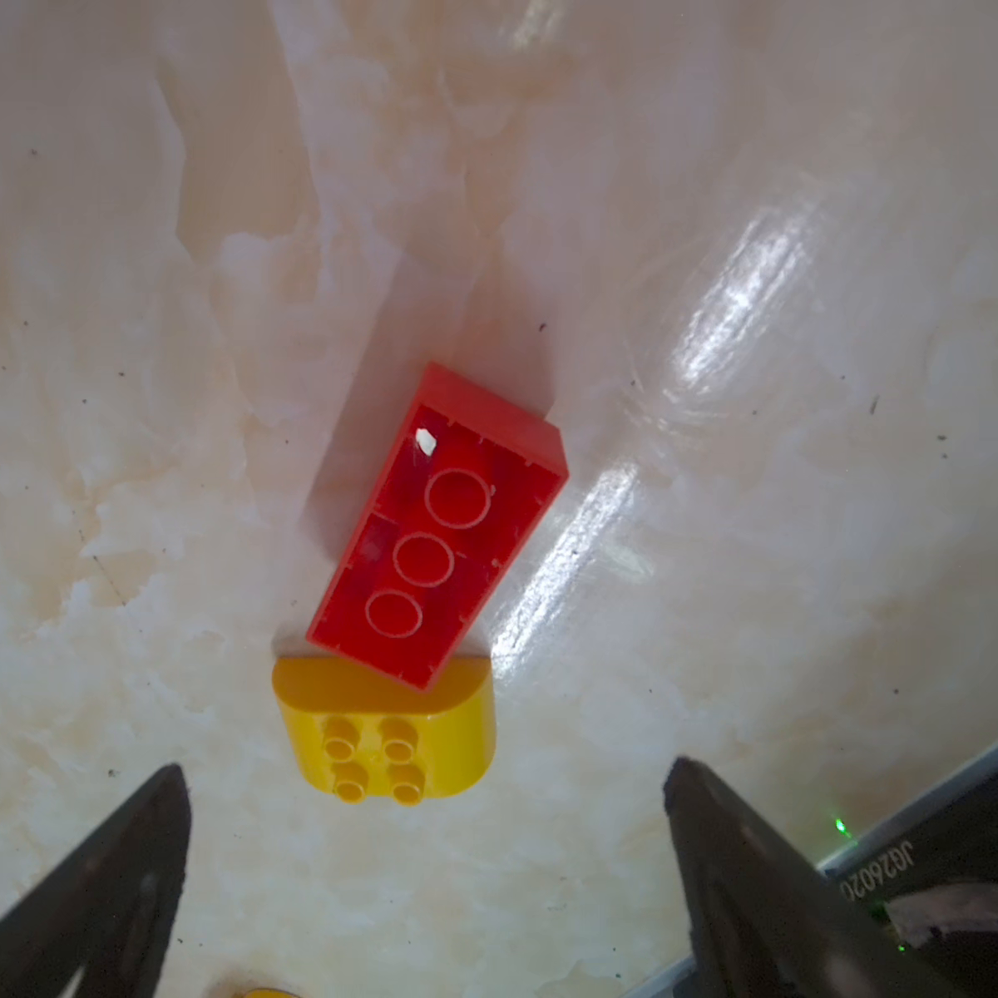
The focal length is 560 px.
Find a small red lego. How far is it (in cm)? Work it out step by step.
Pixel: (472, 476)
Edges: (368, 500), (508, 564)
Apparent size = √((508 − 368)² + (564 − 500)²) = 154 px
Actual size ≈ 3.1 cm
Depth = focal length × actual size ÷ apparent size = 560 × 3.1 ÷ 154 = 11.3 cm
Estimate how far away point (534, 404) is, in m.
0.124
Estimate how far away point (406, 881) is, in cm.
21.4
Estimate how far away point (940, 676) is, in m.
0.143
